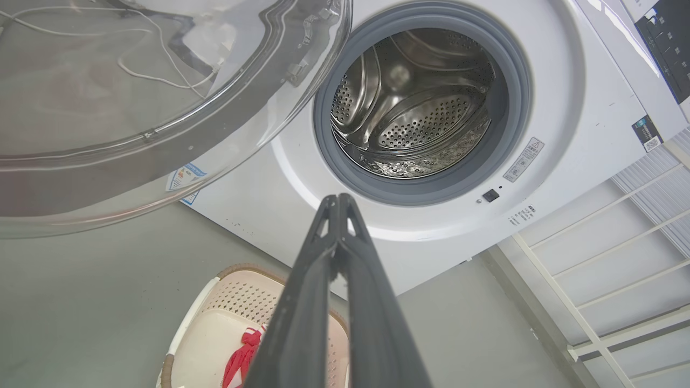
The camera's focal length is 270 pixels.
- Depth of the point at 70,367 from the viewer? (in cm)
- 35.0 centimeters or so.
- Estimate the camera's range to the point at 471,194. (in cm)
- It's about 50.9 centimeters away.
- Is the point at 110,264 less than 75 centimeters from the camera?
- Yes.
- Range to the point at 285,237? (in cm)
- 61.1 centimeters.
- Between the point at 531,179 and the point at 489,310, what's closest to the camera?
- The point at 531,179 sits closer.
- what is distance of the point at 620,31 to the camera
(in cm)
- Around 32.6 centimeters.
- The point at 489,310 from the point at 70,367, distance? (in cm)
- Close to 152.3 centimeters.
- Next, the distance between the point at 471,194 and the point at 531,179. (in cm)
- Looks like 10.4 centimeters.
